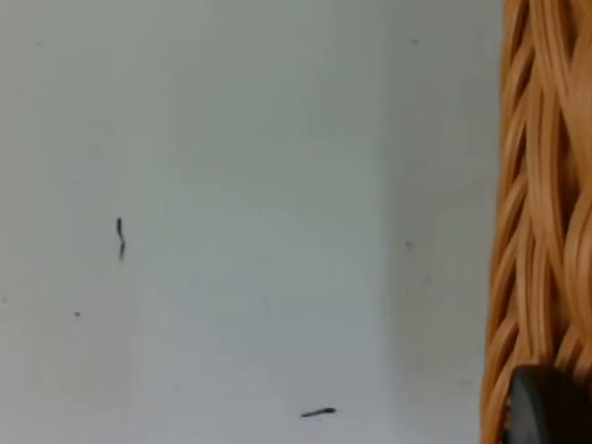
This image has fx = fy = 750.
The actual distance between the point at (415, 33) and the point at (217, 165) is close to 9 cm.
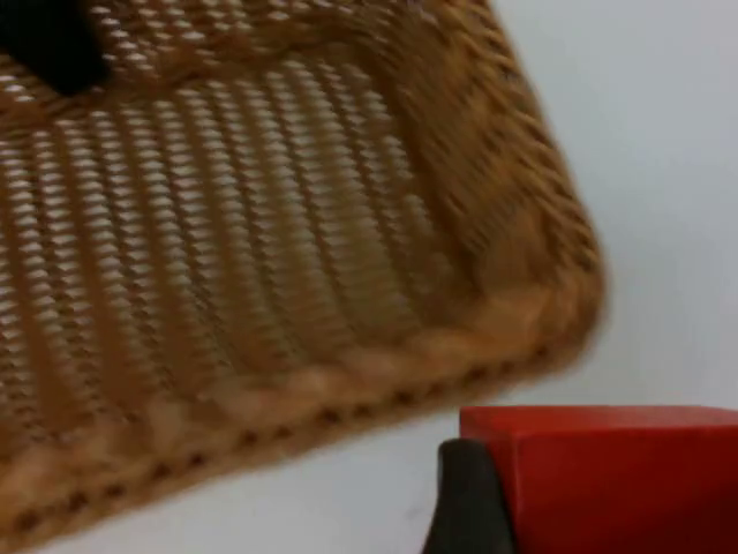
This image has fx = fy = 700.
The actual distance between the point at (30, 129) and the point at (697, 324) is close to 42 cm.
